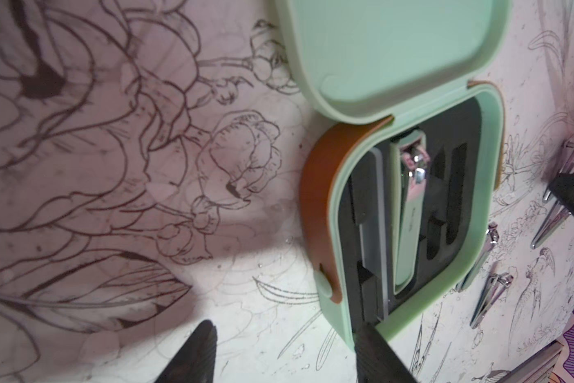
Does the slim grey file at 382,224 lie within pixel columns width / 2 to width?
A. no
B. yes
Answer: B.
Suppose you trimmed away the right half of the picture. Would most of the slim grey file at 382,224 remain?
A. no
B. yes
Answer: A.
